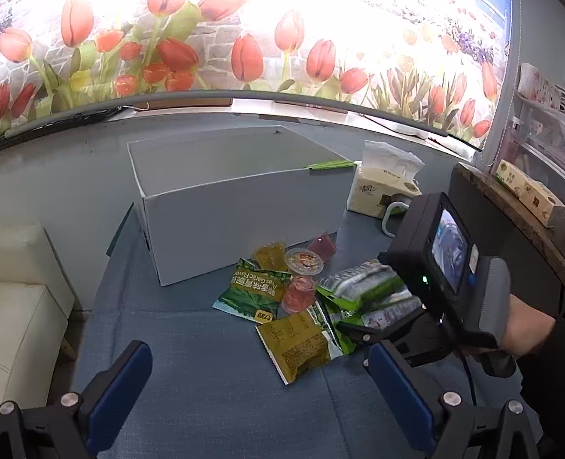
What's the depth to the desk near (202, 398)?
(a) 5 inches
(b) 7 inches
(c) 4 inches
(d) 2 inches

(b)

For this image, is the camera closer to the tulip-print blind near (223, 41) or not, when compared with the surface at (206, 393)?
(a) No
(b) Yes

(a)

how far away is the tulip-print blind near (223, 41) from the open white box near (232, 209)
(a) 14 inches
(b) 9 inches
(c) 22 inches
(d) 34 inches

(a)

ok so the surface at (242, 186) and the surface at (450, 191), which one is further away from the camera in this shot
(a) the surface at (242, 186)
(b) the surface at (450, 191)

(b)

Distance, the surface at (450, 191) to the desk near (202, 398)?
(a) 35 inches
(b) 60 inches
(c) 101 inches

(a)

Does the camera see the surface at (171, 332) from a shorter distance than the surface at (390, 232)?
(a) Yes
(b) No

(a)

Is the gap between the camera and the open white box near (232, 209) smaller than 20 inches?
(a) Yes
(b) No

(a)

